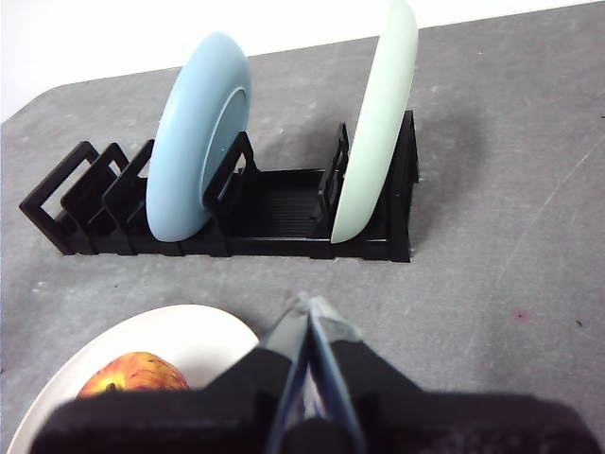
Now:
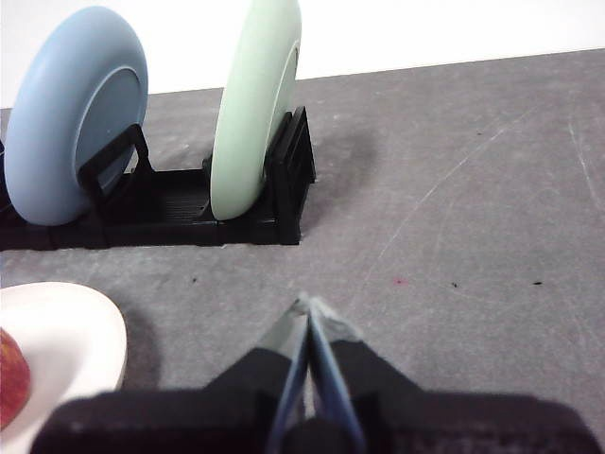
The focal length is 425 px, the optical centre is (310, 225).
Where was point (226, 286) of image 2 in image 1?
[345, 306]
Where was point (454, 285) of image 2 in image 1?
[579, 323]
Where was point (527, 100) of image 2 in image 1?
out of view
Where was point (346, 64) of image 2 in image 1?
[441, 13]
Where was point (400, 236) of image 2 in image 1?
[518, 258]
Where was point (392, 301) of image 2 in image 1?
[514, 338]
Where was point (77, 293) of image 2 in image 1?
[219, 316]
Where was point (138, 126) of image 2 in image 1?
[244, 132]
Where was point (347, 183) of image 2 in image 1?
[454, 183]
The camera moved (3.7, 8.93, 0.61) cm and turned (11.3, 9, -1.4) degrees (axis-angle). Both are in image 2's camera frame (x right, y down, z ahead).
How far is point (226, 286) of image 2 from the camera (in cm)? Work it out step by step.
In image 1: (345, 306)
Lens distortion: small
Without the rotation = (345, 306) rotated by (-11.3, -9, 1.4) degrees = (275, 398)
Shift in y = 398 − 286 = 112 px
Pixels from centre = 398 − 225 = 173 px
Depth = (focal length × move down − pixels from centre × move ahead) / shift = (425 × 8.93 − 173 × 0.61) / 112 = (3795.25 − 105.53) / 112 = 3689.72 / 112 = 32.9 cm
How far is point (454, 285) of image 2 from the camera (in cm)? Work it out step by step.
In image 1: (579, 323)
Lens distortion: small
Without the rotation = (579, 323) rotated by (-11.3, -9, 1.4) degrees = (504, 410)
Shift in y = 410 − 285 = 125 px
Pixels from centre = 410 − 225 = 185 px
Depth = (focal length × move down − pixels from centre × move ahead) / shift = (425 × 8.93 − 185 × 0.61) / 125 = (3795.25 − 112.85) / 125 = 3682.4 / 125 = 29.5 cm
